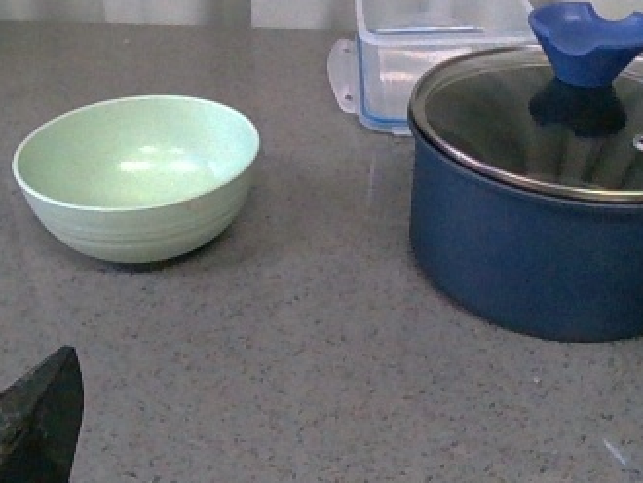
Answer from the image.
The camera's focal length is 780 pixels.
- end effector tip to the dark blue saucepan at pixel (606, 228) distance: 11 in
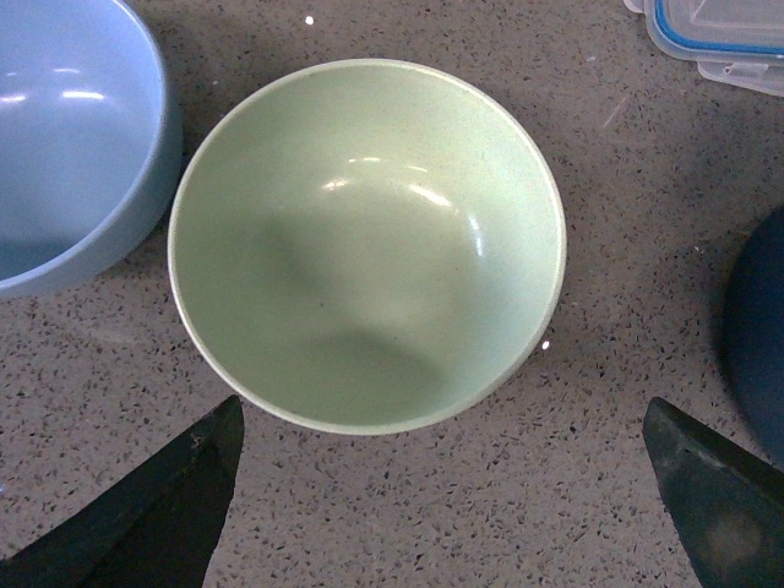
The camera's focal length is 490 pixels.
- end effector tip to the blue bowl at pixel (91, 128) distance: 9 in
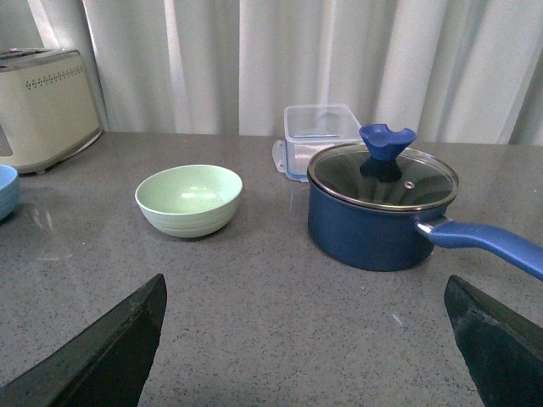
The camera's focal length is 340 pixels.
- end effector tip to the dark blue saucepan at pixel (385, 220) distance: 10 in
